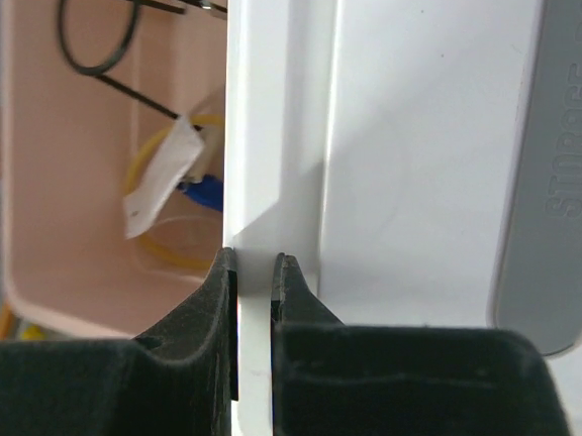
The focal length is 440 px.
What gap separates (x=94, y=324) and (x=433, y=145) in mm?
242

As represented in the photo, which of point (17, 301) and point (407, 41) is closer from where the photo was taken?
point (407, 41)

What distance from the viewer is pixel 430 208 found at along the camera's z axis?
0.148 m

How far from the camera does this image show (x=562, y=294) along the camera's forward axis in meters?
0.154

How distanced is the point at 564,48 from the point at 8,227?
0.329 m

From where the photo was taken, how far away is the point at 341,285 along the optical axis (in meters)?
0.158

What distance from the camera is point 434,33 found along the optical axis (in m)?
0.133

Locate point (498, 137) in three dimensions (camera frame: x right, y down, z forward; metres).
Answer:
(0.066, -0.026, 0.140)

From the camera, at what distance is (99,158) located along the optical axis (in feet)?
1.138

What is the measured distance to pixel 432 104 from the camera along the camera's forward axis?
5.46 inches

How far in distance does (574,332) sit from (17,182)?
0.331 m

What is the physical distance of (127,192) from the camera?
36.7 cm

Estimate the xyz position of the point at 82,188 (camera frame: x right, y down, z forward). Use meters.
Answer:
(-0.163, -0.023, 0.337)

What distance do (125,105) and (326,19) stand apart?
0.276 metres

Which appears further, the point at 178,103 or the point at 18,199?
the point at 178,103

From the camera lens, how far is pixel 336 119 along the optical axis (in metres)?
0.142

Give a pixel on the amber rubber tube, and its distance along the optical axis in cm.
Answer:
(133, 170), 36.7 cm

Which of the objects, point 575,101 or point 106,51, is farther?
point 106,51
